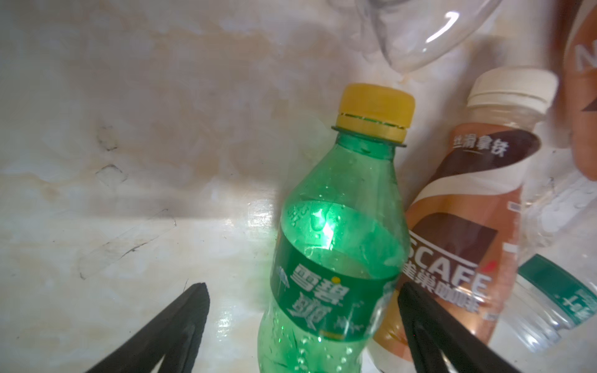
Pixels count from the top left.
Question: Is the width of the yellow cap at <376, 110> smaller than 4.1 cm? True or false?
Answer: true

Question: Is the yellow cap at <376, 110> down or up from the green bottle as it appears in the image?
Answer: up

